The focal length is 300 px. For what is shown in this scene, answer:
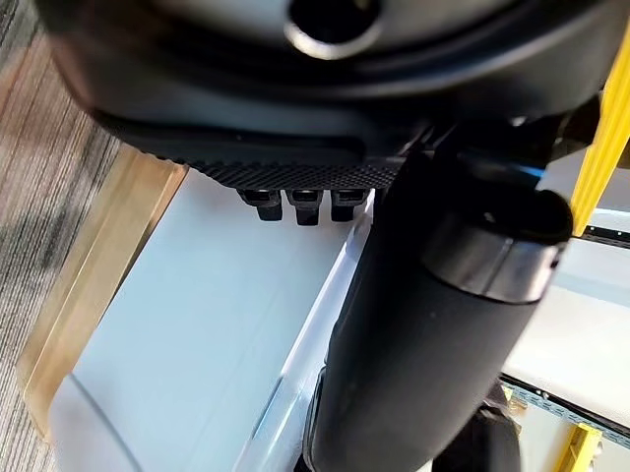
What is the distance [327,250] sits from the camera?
0.147 metres

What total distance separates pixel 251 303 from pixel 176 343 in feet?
0.229

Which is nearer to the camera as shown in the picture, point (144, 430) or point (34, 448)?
point (144, 430)

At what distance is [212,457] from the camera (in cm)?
15.4

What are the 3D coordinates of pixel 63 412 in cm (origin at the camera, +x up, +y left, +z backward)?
(-14.6, 23.5, -26.0)

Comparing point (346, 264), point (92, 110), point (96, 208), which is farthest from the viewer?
point (96, 208)

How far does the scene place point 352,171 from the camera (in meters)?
0.073

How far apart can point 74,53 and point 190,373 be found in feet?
0.582

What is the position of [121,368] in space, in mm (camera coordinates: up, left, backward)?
(-92, 158, -226)

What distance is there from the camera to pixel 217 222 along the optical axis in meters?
0.213

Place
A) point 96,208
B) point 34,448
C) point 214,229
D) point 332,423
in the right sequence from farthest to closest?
1. point 34,448
2. point 96,208
3. point 214,229
4. point 332,423

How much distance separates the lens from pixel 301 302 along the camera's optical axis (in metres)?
0.147

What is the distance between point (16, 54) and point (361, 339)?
51.3 centimetres

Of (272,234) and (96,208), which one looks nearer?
(272,234)

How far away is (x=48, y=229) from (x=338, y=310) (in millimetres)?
466

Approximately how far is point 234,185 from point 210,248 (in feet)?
0.430

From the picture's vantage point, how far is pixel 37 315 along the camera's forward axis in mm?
409

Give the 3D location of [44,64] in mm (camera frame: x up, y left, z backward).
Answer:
(222, 344, -353)

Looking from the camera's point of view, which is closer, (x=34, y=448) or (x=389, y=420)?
(x=389, y=420)

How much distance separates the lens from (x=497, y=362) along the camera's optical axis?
0.062 m

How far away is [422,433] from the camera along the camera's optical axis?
0.232 ft

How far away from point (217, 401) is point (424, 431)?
0.129 m

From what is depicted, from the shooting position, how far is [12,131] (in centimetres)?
34.8
